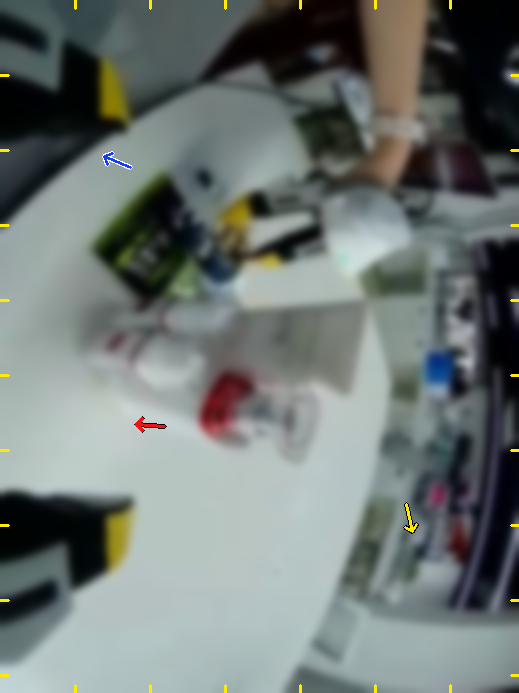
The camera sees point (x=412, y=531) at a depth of 157.5 in.
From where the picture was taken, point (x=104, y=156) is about 8.2 in away.
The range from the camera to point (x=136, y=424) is 10.0 in.
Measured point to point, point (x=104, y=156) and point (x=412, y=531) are 220.3 in apart.
